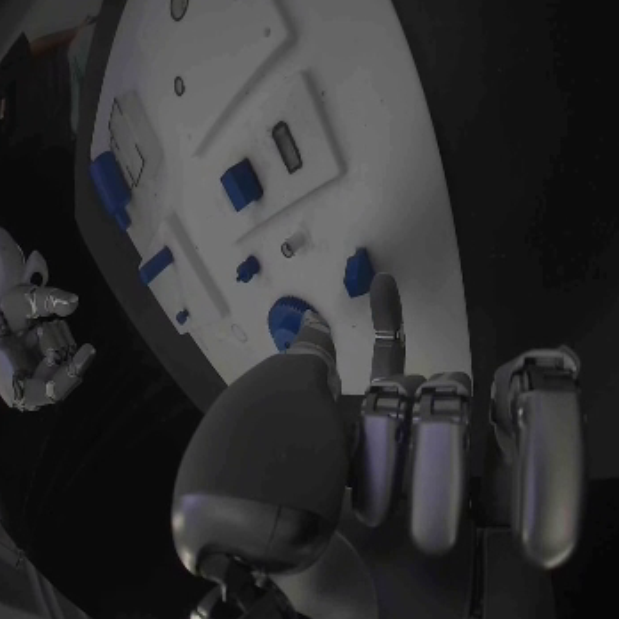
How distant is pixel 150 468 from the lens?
100.5 cm

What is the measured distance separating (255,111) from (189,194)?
0.331 ft

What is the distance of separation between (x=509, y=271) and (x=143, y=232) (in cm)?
39.4

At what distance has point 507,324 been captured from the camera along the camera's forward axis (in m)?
0.121

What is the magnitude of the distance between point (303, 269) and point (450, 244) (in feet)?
0.347

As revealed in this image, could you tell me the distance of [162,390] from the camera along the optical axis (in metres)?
1.158

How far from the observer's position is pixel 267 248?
7.49 inches

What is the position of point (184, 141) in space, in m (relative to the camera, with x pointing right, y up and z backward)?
(-0.102, 0.108, -0.165)

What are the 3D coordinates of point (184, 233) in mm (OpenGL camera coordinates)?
(-132, 66, -234)

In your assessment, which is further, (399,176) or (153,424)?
(153,424)

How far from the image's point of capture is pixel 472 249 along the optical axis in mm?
116

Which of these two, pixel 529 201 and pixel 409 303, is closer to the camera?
pixel 529 201

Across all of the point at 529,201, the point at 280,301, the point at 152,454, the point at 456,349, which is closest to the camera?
the point at 529,201

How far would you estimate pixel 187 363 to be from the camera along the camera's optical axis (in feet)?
1.499

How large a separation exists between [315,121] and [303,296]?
4.28 inches

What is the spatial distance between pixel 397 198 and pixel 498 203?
2.21 inches

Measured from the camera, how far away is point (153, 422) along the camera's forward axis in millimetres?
1088

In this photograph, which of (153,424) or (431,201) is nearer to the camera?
(431,201)

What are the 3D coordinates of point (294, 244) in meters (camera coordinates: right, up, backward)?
(-0.011, 0.036, -0.163)

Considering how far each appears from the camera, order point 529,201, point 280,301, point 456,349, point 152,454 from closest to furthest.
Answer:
point 529,201
point 456,349
point 280,301
point 152,454

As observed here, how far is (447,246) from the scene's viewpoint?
0.120 m

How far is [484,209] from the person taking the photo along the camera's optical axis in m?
0.103

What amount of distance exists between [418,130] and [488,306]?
96mm
